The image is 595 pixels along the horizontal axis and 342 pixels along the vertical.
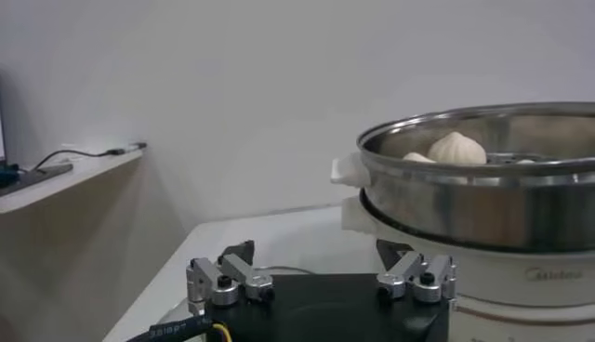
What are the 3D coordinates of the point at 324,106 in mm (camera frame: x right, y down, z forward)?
(54, -147, 668)

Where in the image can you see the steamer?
[483,195]

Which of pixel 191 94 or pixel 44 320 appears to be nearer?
pixel 191 94

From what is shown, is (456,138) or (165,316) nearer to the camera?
(456,138)

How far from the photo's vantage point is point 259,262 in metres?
0.56

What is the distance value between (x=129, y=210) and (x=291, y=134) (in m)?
0.46

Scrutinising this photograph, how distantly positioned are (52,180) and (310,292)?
539mm

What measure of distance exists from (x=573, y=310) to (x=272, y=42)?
2.014 feet

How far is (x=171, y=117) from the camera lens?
2.277 ft

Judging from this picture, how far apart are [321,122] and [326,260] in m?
0.31

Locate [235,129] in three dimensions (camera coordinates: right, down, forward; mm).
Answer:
(-147, -101, 696)

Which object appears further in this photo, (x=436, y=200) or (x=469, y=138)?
(x=469, y=138)

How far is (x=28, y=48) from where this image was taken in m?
0.67

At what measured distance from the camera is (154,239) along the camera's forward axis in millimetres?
789

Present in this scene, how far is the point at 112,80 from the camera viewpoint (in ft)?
2.22

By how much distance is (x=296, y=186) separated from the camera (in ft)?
2.39

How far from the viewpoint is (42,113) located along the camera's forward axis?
70.7 centimetres

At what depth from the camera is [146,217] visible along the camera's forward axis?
77.2cm
